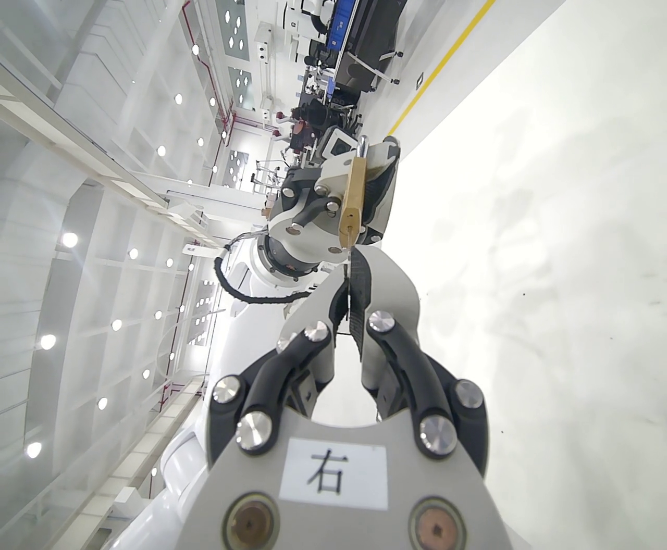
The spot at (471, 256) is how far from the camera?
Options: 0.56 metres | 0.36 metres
0.36 metres
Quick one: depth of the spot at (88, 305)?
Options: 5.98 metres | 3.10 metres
3.10 metres
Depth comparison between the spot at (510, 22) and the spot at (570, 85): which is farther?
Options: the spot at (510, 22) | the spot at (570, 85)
the spot at (510, 22)
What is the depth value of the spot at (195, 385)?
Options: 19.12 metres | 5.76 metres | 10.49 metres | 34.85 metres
5.76 metres
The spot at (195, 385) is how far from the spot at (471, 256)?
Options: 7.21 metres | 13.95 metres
7.21 metres
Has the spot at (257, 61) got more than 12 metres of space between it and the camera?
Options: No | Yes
No
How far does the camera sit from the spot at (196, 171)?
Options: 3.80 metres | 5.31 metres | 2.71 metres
5.31 metres
